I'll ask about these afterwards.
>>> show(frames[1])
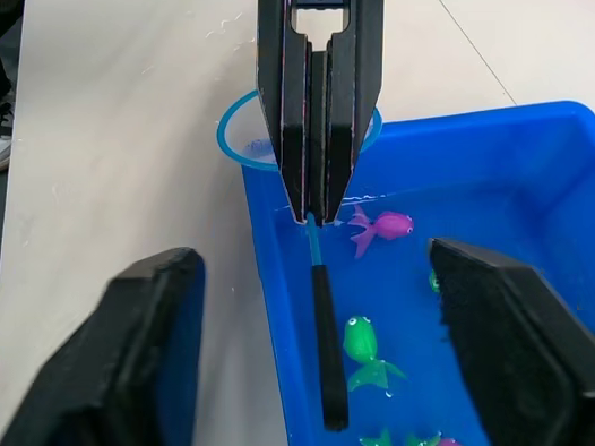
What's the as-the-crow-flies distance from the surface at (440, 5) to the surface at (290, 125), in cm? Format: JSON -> {"result_cm": 38.3}
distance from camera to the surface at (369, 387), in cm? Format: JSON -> {"result_cm": 22.3}
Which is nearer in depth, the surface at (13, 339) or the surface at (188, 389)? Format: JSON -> {"result": "surface at (188, 389)"}
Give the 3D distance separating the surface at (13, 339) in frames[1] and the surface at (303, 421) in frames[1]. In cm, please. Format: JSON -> {"result_cm": 17.8}
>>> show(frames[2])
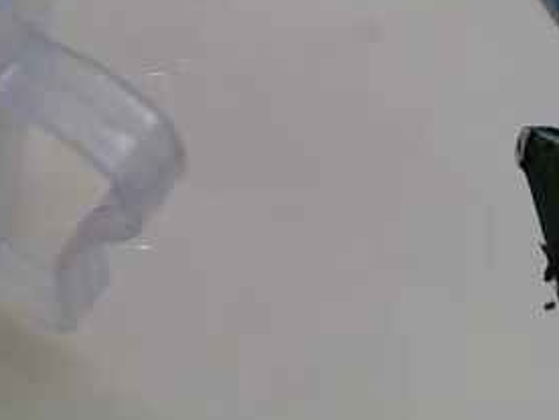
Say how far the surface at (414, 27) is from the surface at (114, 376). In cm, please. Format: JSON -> {"result_cm": 15.2}
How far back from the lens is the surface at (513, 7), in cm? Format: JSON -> {"result_cm": 28.0}
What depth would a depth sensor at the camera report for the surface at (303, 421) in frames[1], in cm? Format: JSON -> {"result_cm": 17.5}
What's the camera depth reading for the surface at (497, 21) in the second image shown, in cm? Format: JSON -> {"result_cm": 27.3}
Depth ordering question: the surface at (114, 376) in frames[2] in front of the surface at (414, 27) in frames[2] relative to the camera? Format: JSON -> {"result": true}
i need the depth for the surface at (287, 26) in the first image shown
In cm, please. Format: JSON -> {"result_cm": 11.3}
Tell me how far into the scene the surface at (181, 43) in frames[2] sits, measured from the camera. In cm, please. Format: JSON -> {"result_cm": 21.0}
